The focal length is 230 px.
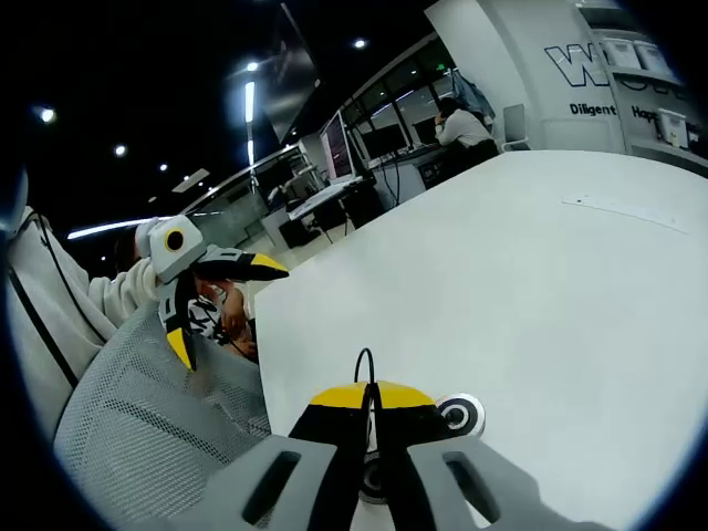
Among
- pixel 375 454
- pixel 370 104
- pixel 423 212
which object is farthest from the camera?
pixel 370 104

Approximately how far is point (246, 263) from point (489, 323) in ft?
0.880

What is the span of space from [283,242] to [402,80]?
3.366 metres

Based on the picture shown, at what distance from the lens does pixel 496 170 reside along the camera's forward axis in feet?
2.057

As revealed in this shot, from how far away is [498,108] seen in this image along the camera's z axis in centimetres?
161.8

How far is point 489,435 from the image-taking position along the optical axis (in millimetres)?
116

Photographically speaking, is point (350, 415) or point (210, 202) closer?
point (350, 415)

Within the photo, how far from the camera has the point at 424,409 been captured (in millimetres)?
75

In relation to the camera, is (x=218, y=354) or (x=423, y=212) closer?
(x=218, y=354)

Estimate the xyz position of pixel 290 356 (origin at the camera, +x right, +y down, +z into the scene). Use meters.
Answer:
(-0.097, 0.112, 0.286)

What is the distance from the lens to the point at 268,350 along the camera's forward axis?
32.1 cm

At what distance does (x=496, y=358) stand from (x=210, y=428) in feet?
0.921

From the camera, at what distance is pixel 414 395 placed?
8.6 centimetres

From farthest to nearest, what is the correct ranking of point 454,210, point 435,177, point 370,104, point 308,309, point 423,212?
point 370,104, point 435,177, point 423,212, point 454,210, point 308,309

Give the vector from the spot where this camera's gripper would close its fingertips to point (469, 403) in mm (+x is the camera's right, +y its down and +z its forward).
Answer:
(67, 27, 3)

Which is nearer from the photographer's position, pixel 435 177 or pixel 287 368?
pixel 287 368

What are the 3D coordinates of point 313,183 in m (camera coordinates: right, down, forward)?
(-0.890, -1.579, 3.899)

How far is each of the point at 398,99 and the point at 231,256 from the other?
13.515 ft

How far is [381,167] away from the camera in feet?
7.215

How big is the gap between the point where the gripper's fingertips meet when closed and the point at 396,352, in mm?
106

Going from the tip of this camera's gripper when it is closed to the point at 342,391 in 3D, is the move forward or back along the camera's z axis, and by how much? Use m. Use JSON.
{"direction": "back", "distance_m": 0.036}

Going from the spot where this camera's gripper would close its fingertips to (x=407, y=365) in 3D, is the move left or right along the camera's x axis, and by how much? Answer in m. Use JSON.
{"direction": "right", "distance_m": 0.037}

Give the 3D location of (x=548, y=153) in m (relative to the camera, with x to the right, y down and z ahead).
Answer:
(0.717, -0.462, 0.612)

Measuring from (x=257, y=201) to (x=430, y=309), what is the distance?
5.026m

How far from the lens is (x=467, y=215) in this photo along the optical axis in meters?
0.430

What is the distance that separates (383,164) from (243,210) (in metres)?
3.495

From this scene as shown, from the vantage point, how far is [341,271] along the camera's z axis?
448 millimetres
